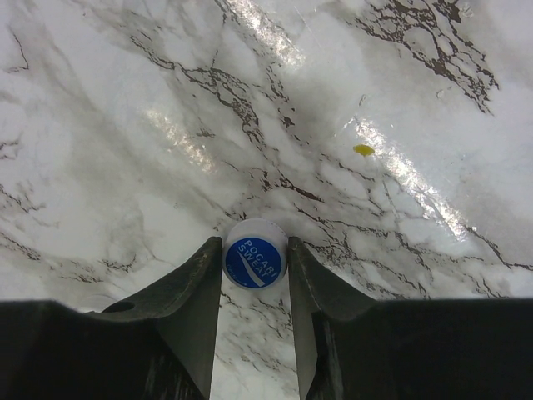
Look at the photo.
What's the distance to the white cap from the camera position in millimetres? Answer: Depth: 139 mm.
Would you mind estimating how wide the white cap is in millimetres? Answer: Looks like 26 mm.
